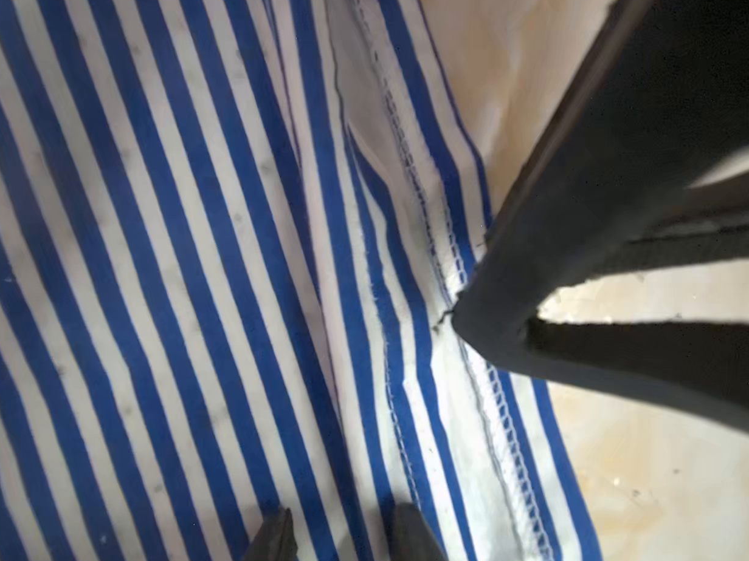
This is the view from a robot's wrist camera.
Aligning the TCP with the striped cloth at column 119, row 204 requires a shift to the left.
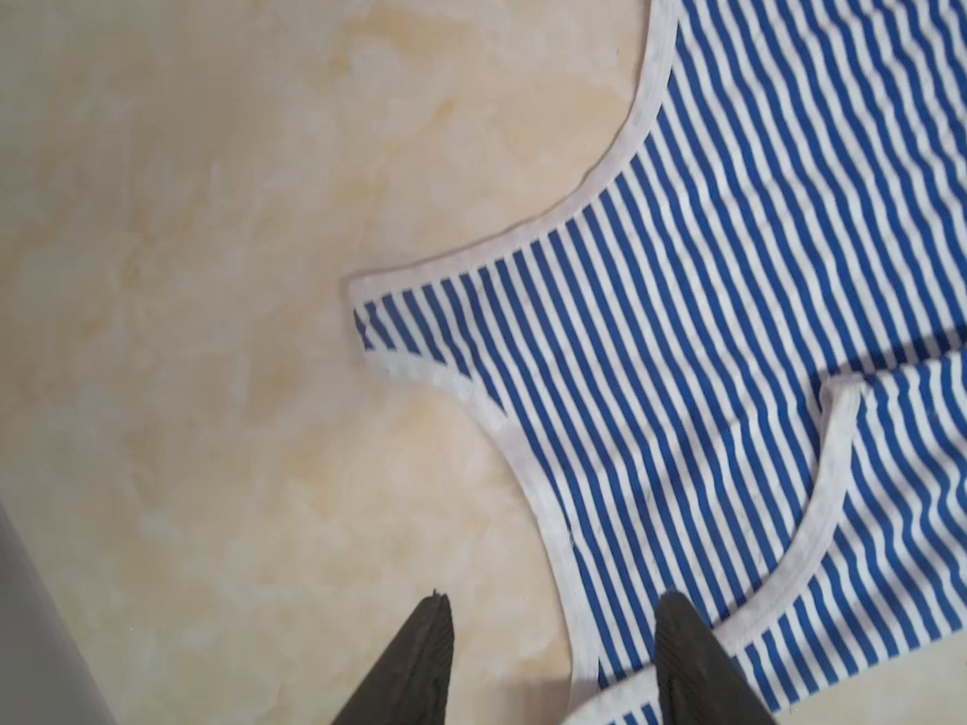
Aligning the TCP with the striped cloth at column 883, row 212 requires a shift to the right.
